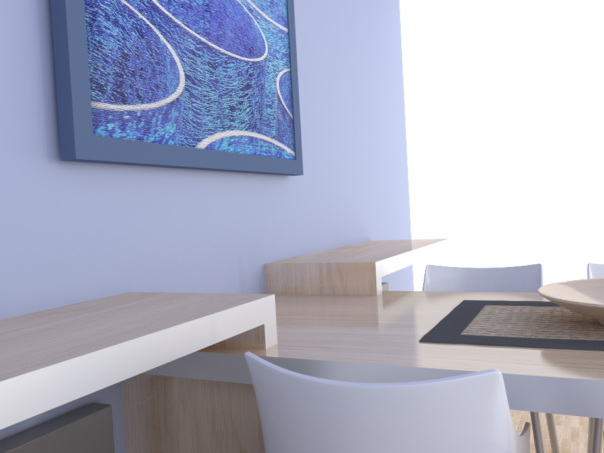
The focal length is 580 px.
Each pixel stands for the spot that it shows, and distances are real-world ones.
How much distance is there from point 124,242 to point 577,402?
1.17 m

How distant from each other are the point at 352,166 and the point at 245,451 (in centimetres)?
208

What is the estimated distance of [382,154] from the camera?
12.3 feet

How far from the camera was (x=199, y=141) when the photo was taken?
183cm

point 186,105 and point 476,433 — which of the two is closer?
point 476,433

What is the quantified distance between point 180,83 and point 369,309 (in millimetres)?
908

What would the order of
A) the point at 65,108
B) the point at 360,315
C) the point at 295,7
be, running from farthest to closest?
the point at 295,7, the point at 360,315, the point at 65,108

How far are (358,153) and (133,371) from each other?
2.53m

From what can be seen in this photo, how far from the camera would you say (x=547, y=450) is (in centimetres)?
242

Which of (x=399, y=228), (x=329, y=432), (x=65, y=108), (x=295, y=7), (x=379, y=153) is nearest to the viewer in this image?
(x=329, y=432)

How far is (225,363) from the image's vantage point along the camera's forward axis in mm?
1355

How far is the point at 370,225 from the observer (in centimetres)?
348

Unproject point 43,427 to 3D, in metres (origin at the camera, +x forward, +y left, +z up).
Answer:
(1.30, 0.58, -0.45)

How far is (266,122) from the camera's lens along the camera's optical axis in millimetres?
2229

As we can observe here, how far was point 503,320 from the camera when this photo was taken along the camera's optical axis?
155cm

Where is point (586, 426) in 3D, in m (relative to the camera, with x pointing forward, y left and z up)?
(2.65, -1.28, -0.90)

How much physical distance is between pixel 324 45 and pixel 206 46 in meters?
1.19

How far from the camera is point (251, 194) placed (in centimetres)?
224

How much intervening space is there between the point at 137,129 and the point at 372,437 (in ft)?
3.46

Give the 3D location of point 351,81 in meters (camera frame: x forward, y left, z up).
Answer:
(3.27, -0.27, 0.81)

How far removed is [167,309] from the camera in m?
1.28

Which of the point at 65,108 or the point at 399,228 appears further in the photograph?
the point at 399,228

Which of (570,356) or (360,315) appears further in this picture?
(360,315)
